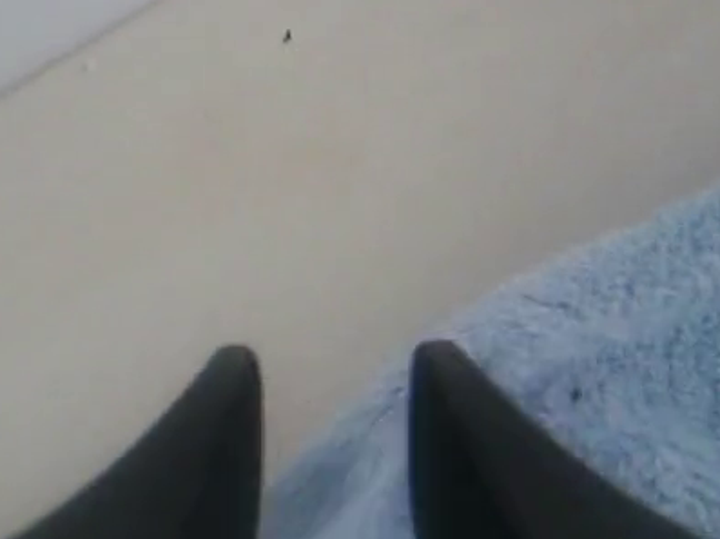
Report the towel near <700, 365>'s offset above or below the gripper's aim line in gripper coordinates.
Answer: down 53 millimetres
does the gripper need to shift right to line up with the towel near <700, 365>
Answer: yep
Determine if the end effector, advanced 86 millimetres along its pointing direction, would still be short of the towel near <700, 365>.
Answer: yep
